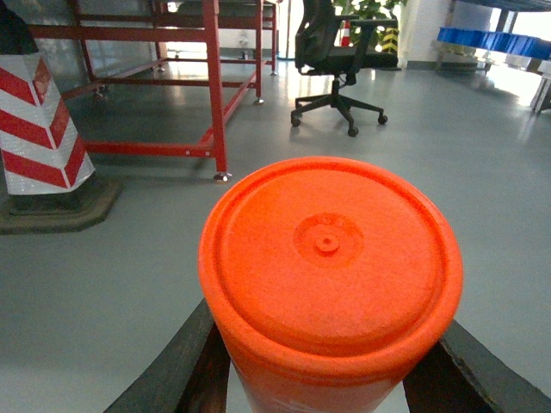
Compute the depth of the spot at pixel (305, 58) in camera coordinates. Answer: roughly 197.9 cm
Compute the depth of the capacitor at (327, 259) in camera coordinates. Answer: roughly 6.5 cm
Compute the depth of the red-and-white striped bollard at (39, 120) in camera coordinates. Answer: roughly 105.2 cm
Compute the depth of the spot at pixel (302, 298) in camera coordinates. Answer: roughly 6.1 cm
Compute the depth of the spot at pixel (158, 360) in camera coordinates. Answer: roughly 6.9 cm
Compute the depth of the spot at pixel (231, 223) in camera coordinates. Answer: roughly 6.7 cm
Tell me how far into the scene the spot at pixel (47, 113) sits, measured from the camera. Answer: roughly 106.8 cm
How far away does the spot at pixel (49, 180) sit from the point where this was shot? Answer: roughly 112.5 cm
